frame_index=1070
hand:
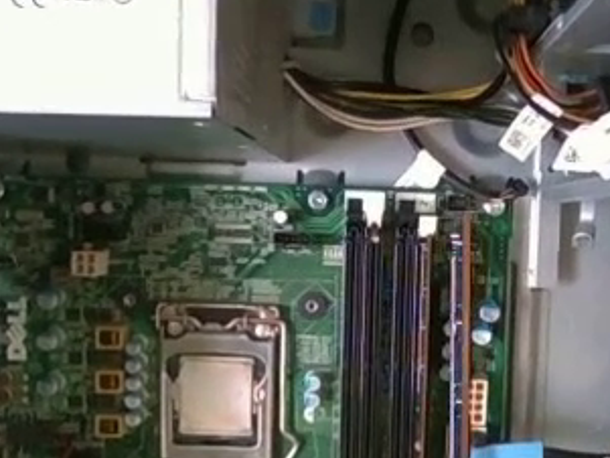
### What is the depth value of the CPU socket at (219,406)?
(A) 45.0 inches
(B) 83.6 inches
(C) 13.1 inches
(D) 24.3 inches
C

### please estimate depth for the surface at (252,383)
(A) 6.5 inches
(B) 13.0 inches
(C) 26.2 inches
B

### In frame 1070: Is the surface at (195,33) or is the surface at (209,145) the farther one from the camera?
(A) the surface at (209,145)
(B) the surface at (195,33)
A

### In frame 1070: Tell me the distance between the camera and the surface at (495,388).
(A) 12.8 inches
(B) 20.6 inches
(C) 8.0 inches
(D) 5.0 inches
A

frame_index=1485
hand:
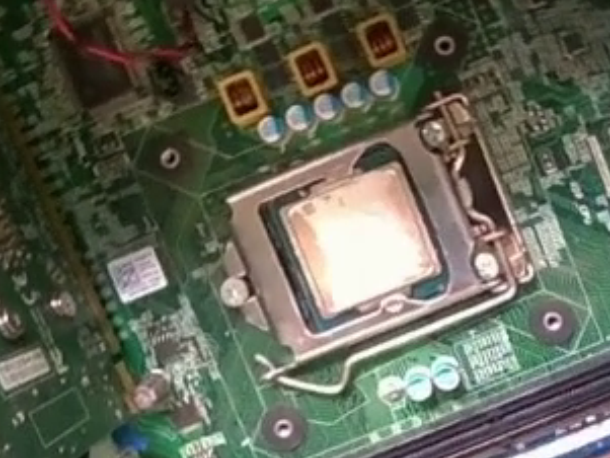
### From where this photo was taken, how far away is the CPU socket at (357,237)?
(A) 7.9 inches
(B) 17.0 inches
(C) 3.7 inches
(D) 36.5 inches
A

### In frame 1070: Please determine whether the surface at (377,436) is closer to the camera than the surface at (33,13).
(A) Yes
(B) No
B

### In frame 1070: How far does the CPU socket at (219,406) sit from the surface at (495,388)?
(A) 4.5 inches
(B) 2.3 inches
A

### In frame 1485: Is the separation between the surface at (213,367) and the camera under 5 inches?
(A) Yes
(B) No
B

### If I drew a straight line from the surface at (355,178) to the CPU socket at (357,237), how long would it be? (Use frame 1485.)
0.6 inches

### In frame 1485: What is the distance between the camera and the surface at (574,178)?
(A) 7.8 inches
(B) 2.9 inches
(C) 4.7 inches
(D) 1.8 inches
A

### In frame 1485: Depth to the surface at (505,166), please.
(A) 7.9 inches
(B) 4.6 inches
A

